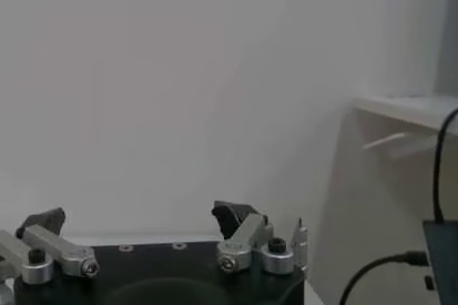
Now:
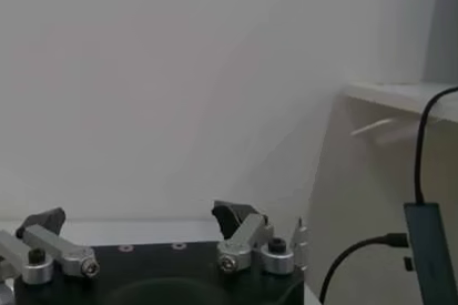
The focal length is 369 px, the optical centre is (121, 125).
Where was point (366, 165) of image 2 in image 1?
[379, 179]
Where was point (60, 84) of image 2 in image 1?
[69, 102]
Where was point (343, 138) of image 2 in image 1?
[354, 151]
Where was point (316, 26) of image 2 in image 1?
[325, 40]
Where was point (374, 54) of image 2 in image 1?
[384, 67]
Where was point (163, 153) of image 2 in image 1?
[173, 169]
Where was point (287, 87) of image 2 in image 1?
[297, 101]
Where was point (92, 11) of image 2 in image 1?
[100, 29]
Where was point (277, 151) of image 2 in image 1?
[288, 166]
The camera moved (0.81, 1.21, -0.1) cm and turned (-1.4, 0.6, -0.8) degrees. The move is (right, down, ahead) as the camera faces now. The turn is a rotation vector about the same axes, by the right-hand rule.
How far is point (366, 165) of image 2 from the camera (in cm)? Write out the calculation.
In image 1: (379, 179)
Lens distortion: small
Without the rotation = (379, 179) rotated by (1.4, -0.6, 0.8) degrees = (372, 173)
Shift in y = 173 − 165 = 8 px, too small to triangulate
Depth by eye ≈ 53.1 cm
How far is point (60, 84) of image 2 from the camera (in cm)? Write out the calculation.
In image 1: (69, 102)
Lens distortion: small
Without the rotation = (69, 102) rotated by (1.4, -0.6, 0.8) degrees = (65, 92)
Shift in y = 92 − 84 = 8 px, too small to triangulate
Depth by eye ≈ 53.7 cm
